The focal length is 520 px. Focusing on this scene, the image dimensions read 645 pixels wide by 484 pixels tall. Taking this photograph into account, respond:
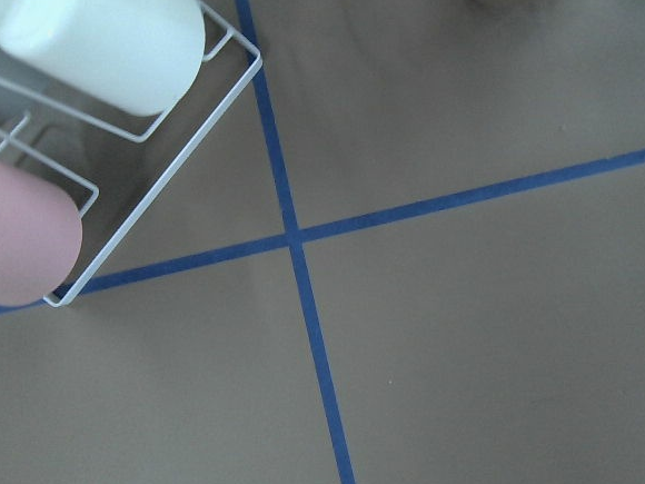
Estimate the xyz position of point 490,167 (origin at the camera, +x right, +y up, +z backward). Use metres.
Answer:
(0.122, 0.054, -0.371)

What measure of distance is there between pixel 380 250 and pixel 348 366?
0.086 metres

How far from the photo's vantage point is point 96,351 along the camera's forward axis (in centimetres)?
37.7

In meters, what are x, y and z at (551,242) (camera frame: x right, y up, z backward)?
(0.164, 0.000, -0.369)

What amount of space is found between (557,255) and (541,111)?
0.342 feet

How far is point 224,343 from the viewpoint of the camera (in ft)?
1.230

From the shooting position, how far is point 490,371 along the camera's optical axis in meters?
0.369

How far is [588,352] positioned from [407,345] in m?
0.130

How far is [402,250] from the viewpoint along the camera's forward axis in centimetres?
37.2

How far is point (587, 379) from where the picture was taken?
36.6 centimetres

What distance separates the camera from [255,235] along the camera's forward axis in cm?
37.6

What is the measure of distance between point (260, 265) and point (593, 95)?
26.9 cm

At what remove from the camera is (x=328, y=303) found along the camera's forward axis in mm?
373

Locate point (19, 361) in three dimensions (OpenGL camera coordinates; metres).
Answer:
(-0.220, -0.086, -0.379)

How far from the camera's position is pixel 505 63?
37.2 centimetres

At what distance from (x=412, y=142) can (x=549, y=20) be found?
0.437 ft

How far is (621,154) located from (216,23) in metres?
0.307

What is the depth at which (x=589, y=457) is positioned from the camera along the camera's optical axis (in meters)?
0.365
